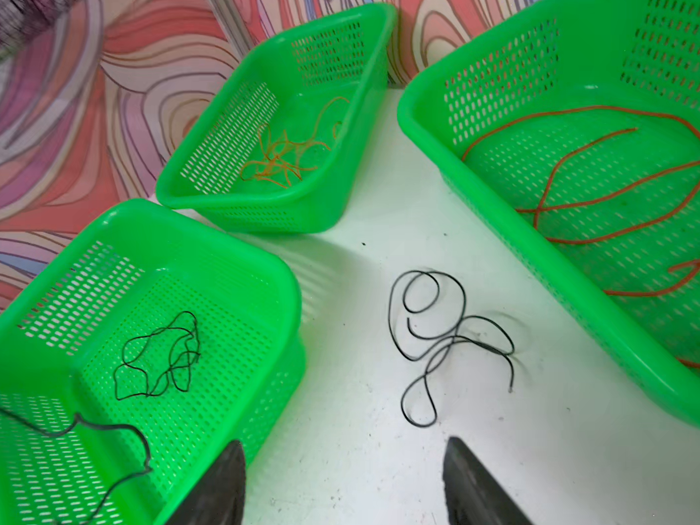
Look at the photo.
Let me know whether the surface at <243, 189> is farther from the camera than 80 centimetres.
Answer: no
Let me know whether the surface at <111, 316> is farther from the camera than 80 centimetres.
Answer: no
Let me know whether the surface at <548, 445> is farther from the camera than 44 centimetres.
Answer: no
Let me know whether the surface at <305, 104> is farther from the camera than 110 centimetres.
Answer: no
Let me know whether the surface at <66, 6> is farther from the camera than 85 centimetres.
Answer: no
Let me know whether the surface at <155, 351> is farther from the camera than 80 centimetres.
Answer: no
